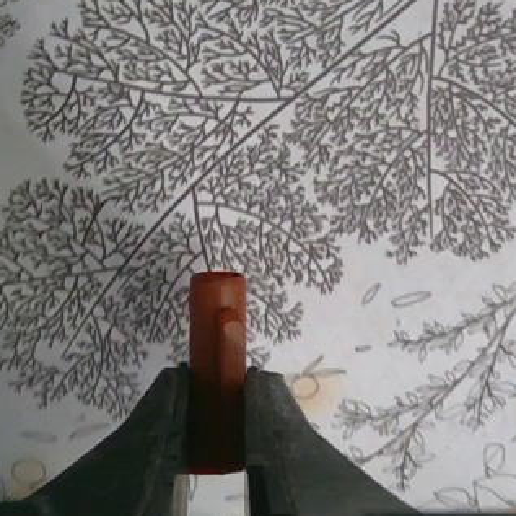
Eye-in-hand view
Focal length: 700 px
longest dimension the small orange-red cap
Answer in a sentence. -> Along its longest axis, the small orange-red cap measures 0.037 meters.
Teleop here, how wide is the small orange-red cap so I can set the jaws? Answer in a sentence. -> The estimated width of the small orange-red cap is 0.011 meters.
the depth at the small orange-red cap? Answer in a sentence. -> Judging by eye, the small orange-red cap is 0.129 meters from the camera.
